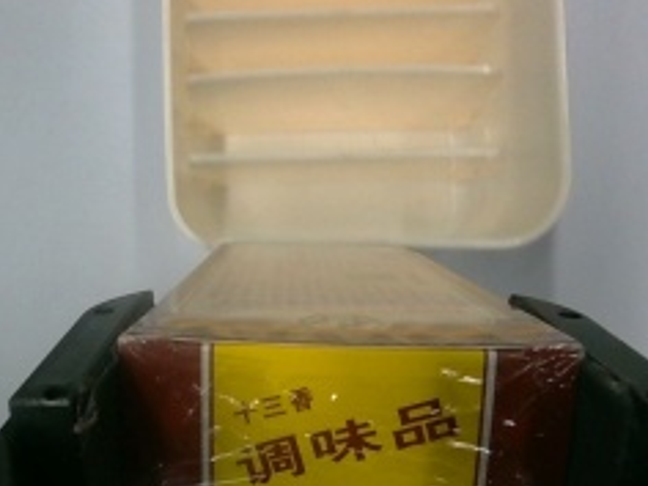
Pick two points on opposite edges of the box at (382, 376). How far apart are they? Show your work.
Physical size ≈ 5.5 cm
Opposite edges: (121, 368), (571, 382)
Size in the image = √((571 - 121)² + (382 - 368)²) = 450 px
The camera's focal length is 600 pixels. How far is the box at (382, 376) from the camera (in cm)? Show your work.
Depth = focal length · physical size / size in the image = 600 · 5.5 / 450 = 7.3 cm
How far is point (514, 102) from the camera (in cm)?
22.6
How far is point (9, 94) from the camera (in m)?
0.301
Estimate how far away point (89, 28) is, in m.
0.300
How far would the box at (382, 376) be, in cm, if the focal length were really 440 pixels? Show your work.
Depth = focal length · physical size / size in the image = 440 · 5.5 / 450 = 5.4 cm
